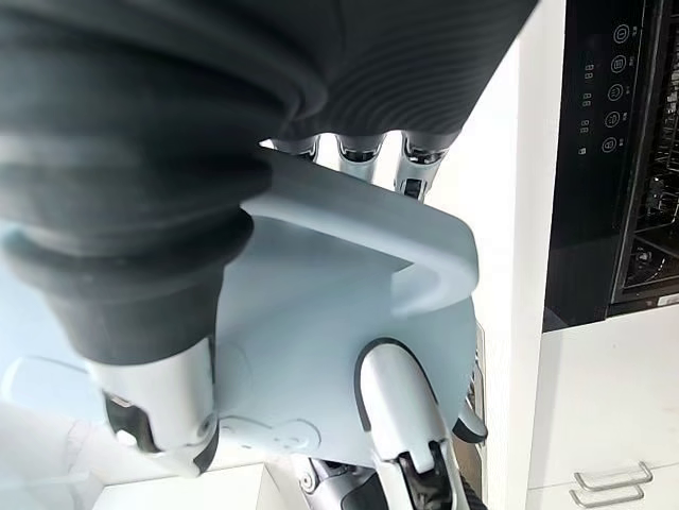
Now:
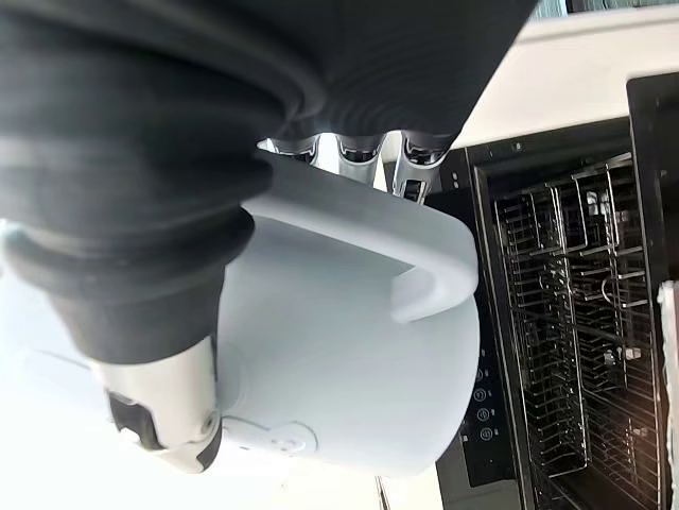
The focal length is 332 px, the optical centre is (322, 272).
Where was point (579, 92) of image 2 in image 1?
out of view
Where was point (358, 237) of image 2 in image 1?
moved
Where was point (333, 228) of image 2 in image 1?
moved
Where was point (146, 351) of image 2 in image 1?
on the gripper
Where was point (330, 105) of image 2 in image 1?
on the gripper
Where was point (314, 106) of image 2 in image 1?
on the gripper
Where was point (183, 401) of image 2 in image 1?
on the gripper
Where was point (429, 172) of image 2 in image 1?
on the gripper
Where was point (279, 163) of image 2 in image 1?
on the gripper
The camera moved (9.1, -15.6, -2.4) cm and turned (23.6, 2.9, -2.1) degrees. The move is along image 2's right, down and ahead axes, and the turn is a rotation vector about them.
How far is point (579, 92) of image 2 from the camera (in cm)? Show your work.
Match in image 1: out of view, so can't triangulate
Estimated depth ≈ 35.8 cm
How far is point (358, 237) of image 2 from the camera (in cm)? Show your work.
Match in image 1: it moved, so can't triangulate
Estimated depth ≈ 7.6 cm
